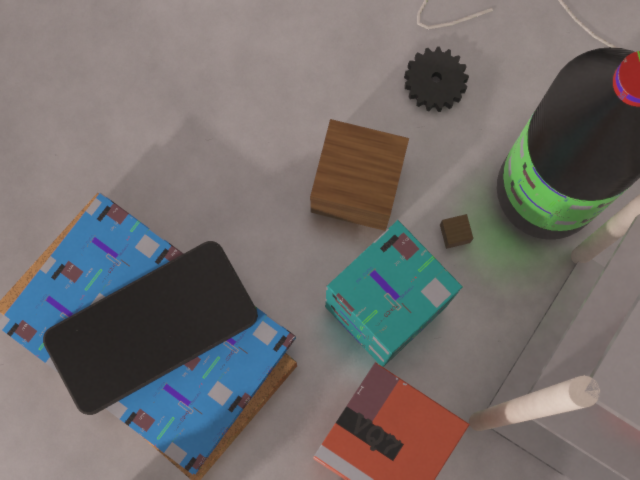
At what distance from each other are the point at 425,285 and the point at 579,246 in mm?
168

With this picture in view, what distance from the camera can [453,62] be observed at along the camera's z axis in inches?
42.11

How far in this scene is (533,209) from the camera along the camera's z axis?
0.980 meters

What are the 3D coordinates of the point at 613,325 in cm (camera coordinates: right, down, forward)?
(19.3, 5.6, 83.2)

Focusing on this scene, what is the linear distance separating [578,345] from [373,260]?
0.170m

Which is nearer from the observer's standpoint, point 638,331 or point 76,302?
point 638,331

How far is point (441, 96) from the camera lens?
1064 mm

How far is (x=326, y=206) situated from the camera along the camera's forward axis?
1.018 meters

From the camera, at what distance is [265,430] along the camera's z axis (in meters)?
1.027

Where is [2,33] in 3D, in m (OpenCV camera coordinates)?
(-0.272, -0.177, 1.085)

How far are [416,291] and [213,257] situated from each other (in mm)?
164

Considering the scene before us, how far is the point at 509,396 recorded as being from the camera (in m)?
1.021

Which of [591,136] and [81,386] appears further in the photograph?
[81,386]

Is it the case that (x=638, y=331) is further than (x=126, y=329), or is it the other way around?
(x=126, y=329)

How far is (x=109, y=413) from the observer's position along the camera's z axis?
1.029 meters

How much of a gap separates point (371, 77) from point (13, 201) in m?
0.319

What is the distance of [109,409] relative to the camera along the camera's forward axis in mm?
965

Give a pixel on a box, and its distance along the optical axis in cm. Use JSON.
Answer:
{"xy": [390, 433], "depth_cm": 80.7}
